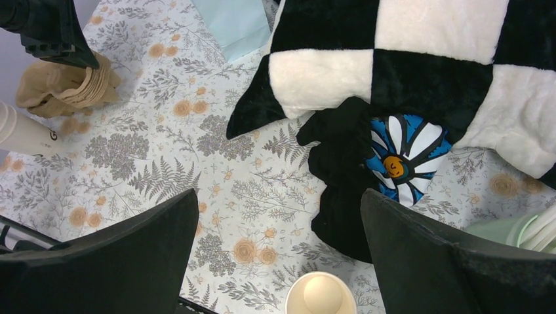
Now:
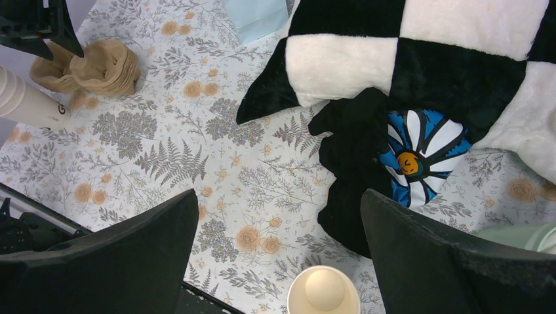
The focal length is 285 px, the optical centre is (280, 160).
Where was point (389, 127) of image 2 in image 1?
[373, 133]
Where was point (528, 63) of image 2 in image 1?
[494, 66]
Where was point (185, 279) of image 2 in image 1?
[184, 296]
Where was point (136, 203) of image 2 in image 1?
hidden
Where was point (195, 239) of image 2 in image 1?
[192, 254]
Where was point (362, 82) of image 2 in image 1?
[343, 92]
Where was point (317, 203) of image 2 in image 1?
[309, 211]
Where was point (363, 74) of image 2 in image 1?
[344, 84]
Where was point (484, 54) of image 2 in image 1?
[454, 60]
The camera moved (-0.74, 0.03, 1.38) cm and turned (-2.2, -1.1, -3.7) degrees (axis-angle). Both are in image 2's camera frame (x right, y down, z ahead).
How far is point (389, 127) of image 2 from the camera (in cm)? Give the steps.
In image 1: (373, 133)
Lens distortion: small
Corrected for the turn = (373, 133) rotated by (2.2, 1.1, 3.7) degrees = (381, 128)
Disparity in x = 381 - 389 = -8 px, too small to triangulate
Depth ≈ 41.3 cm
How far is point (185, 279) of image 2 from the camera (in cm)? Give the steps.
In image 1: (184, 296)
Lens distortion: small
Corrected for the turn = (184, 296) rotated by (2.2, 1.1, 3.7) degrees = (184, 276)
Disparity in y = 276 - 279 = -3 px, too small to triangulate
Depth ≈ 48.6 cm
